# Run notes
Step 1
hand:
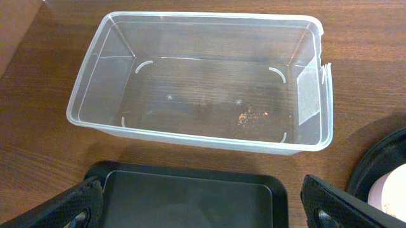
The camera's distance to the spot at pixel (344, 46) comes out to 368 millimeters.
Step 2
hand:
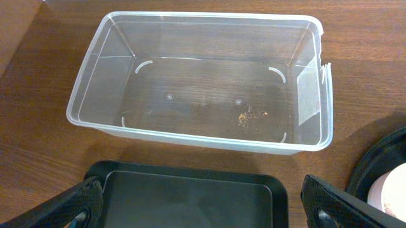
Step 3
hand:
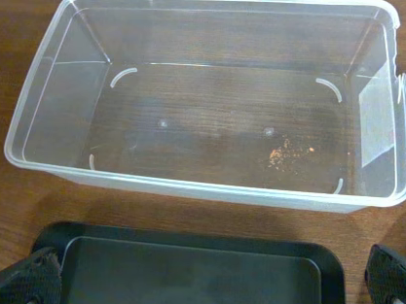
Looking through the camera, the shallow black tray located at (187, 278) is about 296 millimeters away.
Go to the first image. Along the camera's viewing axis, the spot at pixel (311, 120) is 260 millimeters out.
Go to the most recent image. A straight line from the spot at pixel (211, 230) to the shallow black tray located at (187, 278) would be 49 millimeters long.
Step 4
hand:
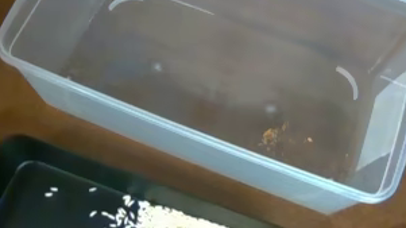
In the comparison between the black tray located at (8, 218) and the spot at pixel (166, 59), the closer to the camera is the black tray located at (8, 218).
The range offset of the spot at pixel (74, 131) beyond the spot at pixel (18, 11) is 66 millimeters.
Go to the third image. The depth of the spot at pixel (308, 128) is 337 millimeters.
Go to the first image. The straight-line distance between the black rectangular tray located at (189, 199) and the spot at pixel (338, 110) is 269 millimeters.
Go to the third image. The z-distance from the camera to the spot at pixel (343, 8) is 276 millimeters.
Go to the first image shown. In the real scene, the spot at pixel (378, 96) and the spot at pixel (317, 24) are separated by 171 millimeters, point to point.
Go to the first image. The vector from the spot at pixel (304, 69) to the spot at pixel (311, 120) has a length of 84 millimeters.
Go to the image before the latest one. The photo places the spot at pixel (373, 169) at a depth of 265 millimeters.
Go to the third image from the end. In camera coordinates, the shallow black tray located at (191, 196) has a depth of 296 millimeters.
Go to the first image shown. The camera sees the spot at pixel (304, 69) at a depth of 299 millimeters.
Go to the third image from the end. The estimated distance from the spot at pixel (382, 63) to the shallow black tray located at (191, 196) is 387 millimeters.
